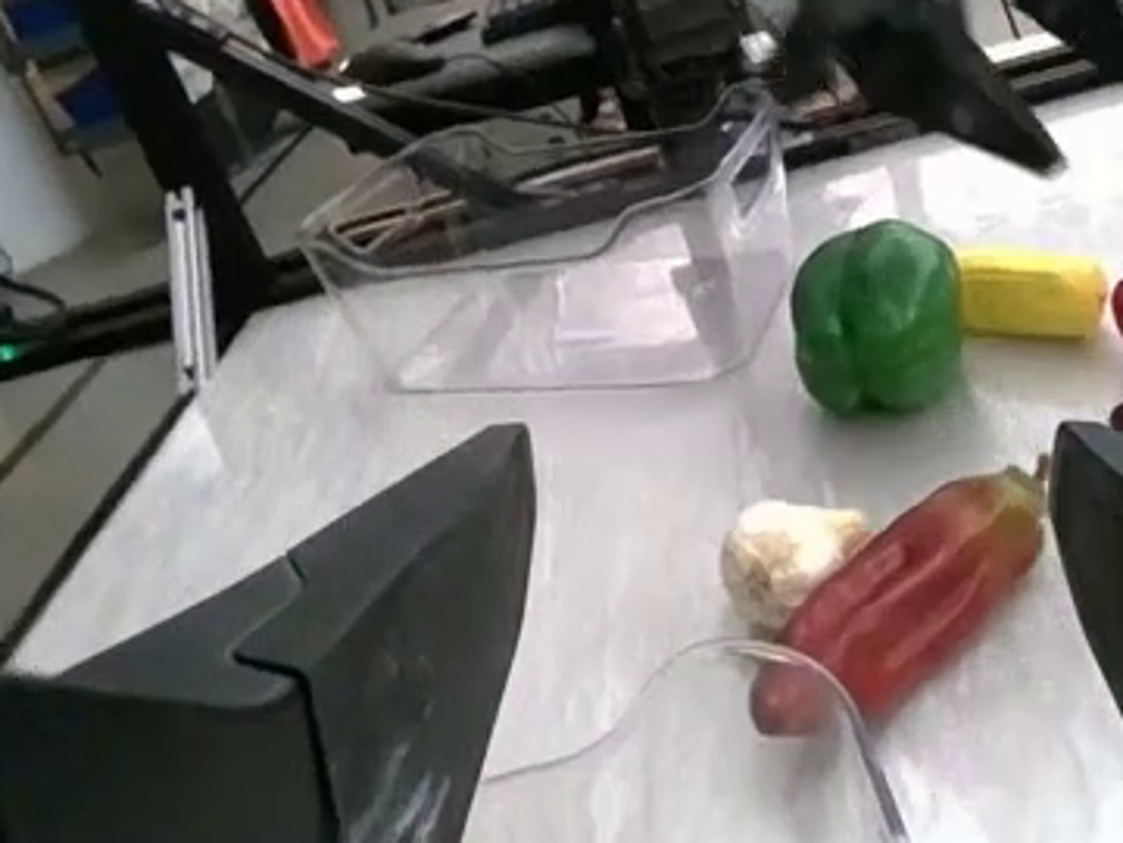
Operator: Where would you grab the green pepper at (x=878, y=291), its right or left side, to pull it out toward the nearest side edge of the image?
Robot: right
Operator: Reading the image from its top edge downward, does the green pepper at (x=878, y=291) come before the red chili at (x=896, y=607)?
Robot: yes
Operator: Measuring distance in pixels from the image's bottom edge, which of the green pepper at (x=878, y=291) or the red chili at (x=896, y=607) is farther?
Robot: the green pepper
